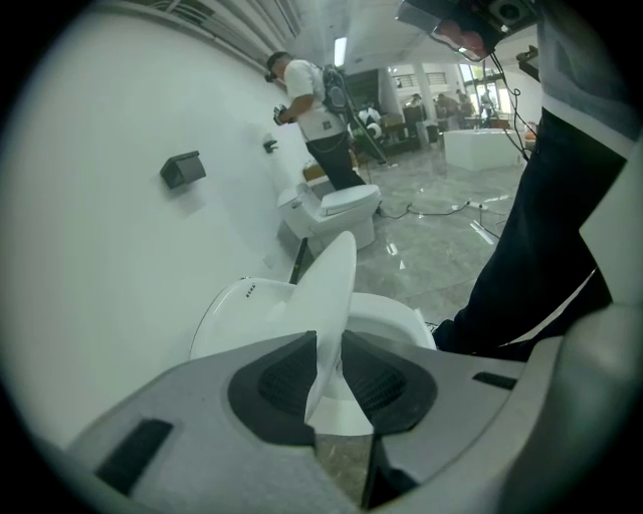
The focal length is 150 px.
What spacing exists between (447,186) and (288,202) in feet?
6.376

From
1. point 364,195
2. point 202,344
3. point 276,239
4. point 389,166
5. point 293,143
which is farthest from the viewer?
point 389,166

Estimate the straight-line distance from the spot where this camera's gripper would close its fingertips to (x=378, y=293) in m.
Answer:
0.863

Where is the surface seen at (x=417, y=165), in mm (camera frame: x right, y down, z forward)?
(1790, -1837, 2509)

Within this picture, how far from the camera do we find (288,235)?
1.350 m

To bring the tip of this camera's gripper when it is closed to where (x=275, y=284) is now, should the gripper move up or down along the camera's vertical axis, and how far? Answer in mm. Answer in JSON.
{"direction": "down", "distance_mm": 40}

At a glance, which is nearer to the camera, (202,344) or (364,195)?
(202,344)

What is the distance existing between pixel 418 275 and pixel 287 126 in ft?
9.358

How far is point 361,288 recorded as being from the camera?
0.975 metres

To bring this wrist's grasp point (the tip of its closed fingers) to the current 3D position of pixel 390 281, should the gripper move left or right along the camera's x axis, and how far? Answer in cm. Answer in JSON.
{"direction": "right", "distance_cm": 39.3}

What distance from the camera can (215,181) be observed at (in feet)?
2.251

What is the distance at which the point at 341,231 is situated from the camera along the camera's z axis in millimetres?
1157

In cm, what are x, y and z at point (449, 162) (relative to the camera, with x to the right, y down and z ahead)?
(220.6, -172.2, 204.6)

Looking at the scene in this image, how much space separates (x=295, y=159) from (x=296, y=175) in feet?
1.271

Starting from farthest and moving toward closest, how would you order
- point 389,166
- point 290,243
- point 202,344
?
point 389,166 > point 290,243 > point 202,344

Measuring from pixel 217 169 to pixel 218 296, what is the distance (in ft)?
2.589

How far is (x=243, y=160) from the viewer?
0.942 metres

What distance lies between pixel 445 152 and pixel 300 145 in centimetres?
270.5

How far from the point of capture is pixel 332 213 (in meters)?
1.047

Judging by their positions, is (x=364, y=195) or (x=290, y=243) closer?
(x=364, y=195)

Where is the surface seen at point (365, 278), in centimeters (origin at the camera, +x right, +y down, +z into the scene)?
(25.9, 14.9, 102.4)

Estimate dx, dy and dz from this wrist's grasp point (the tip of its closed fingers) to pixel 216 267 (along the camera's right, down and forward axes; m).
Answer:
(-0.528, -0.004, 0.511)

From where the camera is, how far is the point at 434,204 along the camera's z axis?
53.43 inches

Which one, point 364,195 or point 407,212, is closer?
point 364,195

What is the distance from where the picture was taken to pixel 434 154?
9.172 feet

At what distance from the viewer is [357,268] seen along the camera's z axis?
1.123 m

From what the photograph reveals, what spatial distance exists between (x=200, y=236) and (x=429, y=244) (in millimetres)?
1407
